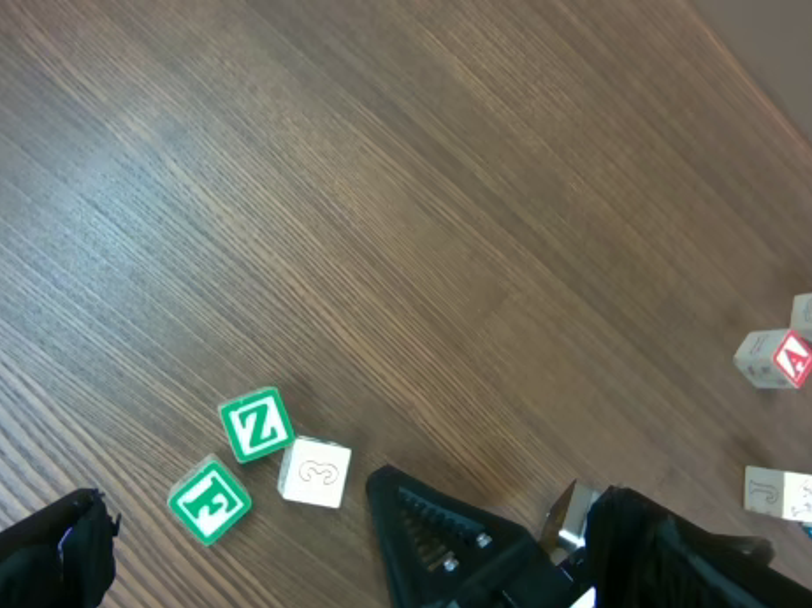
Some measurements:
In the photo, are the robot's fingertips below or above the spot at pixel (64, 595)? Above.
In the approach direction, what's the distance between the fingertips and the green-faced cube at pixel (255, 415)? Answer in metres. 0.159 metres.
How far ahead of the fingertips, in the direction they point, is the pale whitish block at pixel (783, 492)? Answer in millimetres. 208 millimetres.
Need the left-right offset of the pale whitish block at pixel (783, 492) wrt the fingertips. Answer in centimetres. 27.4 centimetres right.
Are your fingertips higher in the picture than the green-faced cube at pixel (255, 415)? No.
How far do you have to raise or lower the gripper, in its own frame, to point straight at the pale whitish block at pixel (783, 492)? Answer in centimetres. 19.0 centimetres down.
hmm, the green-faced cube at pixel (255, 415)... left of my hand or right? Left.
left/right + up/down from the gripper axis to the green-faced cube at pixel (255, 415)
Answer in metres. 0.050 metres left and 0.094 metres down.
